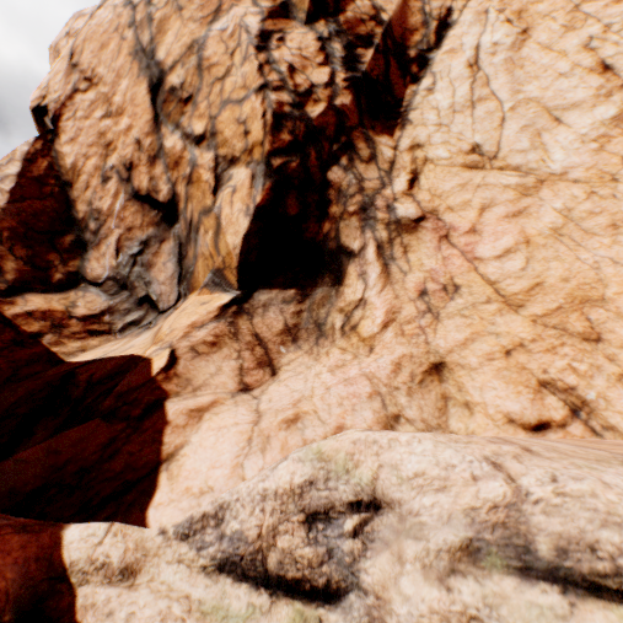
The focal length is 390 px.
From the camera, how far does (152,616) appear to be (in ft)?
12.7

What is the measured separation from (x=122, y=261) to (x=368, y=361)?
10.5 m

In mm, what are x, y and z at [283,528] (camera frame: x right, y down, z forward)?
(-318, 2472, 4268)

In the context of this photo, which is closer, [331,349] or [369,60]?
[331,349]

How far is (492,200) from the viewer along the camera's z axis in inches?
420

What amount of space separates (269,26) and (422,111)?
5.35 meters

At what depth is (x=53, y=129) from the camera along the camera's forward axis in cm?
1645

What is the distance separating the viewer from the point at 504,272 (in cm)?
931

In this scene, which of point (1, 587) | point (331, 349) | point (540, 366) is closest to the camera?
point (1, 587)

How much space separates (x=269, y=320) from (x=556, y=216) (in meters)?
7.73

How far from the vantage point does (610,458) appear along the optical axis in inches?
148

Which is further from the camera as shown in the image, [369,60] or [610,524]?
[369,60]

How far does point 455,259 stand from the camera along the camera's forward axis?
9927 millimetres

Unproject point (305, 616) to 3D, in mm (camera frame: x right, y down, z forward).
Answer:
(-64, 3258, 3947)

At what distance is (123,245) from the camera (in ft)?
47.8

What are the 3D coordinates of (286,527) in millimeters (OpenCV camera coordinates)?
(-276, 2458, 4269)

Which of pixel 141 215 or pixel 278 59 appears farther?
pixel 141 215

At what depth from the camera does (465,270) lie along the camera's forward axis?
31.7 ft

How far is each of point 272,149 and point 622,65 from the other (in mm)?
10557

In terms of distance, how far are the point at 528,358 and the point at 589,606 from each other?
5.84m

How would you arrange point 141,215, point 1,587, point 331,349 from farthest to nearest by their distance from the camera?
point 141,215 → point 331,349 → point 1,587

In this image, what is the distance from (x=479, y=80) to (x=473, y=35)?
2087 millimetres

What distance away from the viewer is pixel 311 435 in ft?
23.2
